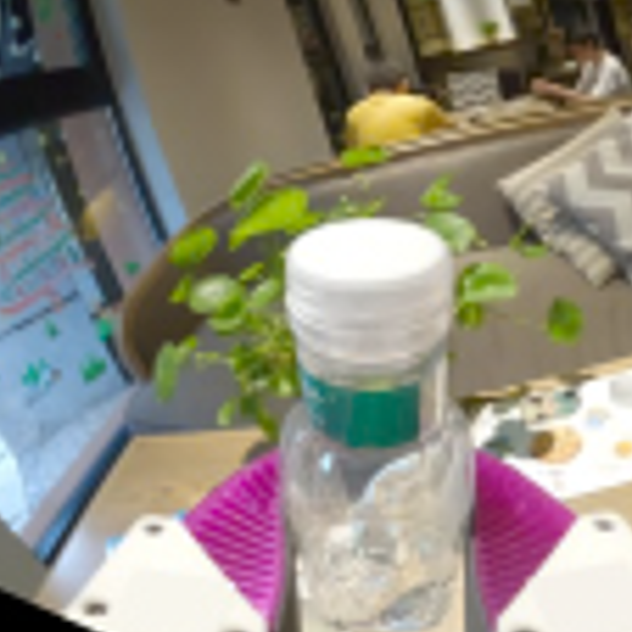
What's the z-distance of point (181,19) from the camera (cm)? I'd estimate 180.1 cm.
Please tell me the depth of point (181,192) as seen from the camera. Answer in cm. Its depth is about 172.0 cm.
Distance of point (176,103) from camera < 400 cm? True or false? True
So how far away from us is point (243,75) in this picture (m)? It's 2.293 m away.
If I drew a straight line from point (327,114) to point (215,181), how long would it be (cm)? About 225.5 cm.
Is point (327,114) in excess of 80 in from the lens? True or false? True
